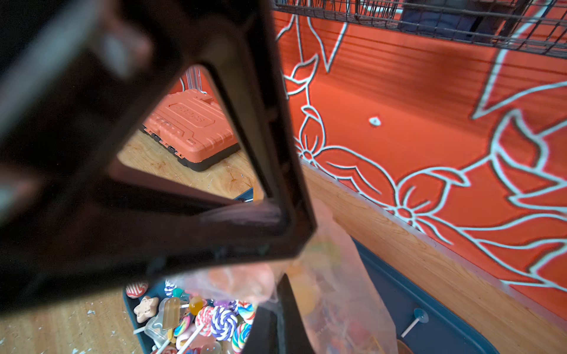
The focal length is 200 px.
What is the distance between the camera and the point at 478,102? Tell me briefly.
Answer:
In camera coordinates, the point at 478,102 has a depth of 27.7 centimeters.
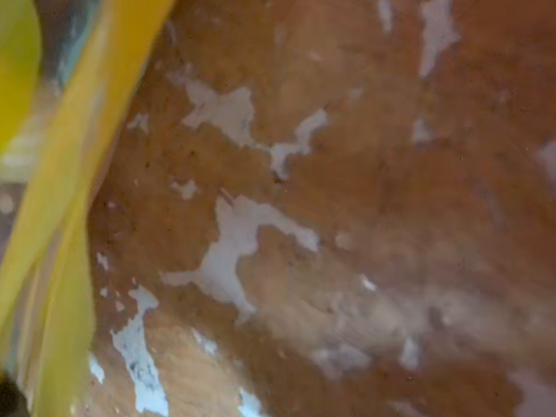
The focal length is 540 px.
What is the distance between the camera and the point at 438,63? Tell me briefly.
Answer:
In camera coordinates, the point at 438,63 has a depth of 8.4 centimeters.
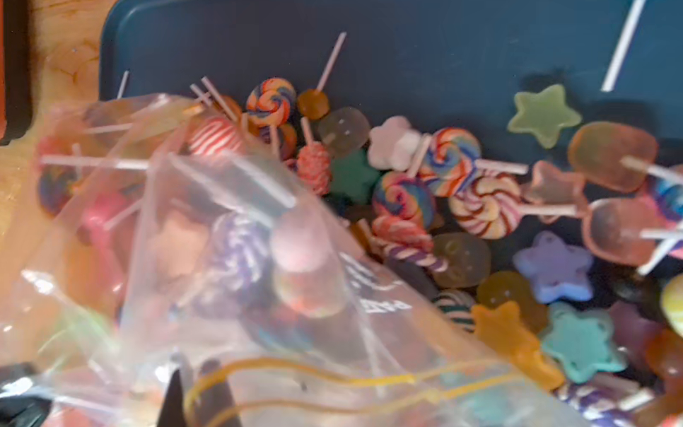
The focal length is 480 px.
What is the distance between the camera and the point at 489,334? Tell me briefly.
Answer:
In camera coordinates, the point at 489,334 has a depth of 21.4 centimeters.
